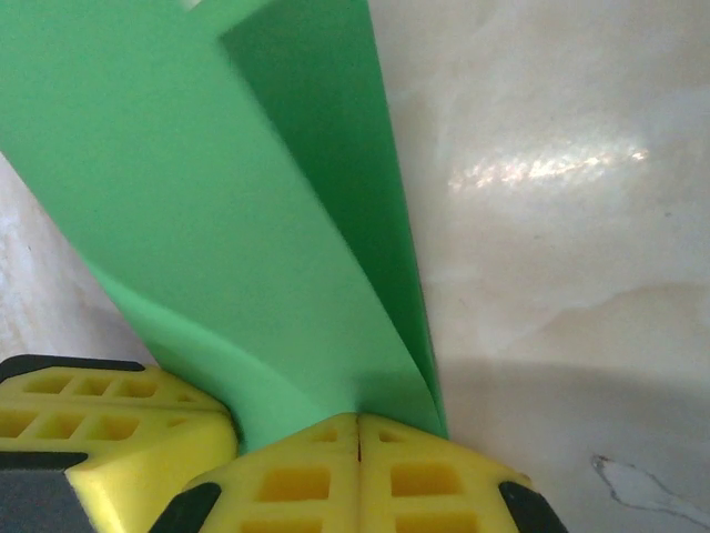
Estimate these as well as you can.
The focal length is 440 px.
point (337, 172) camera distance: 7.5 centimeters
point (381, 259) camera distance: 7.5 centimeters
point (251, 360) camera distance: 10.7 centimeters
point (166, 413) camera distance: 11.6 centimeters
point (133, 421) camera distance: 11.2 centimeters
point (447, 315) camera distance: 7.3 centimeters
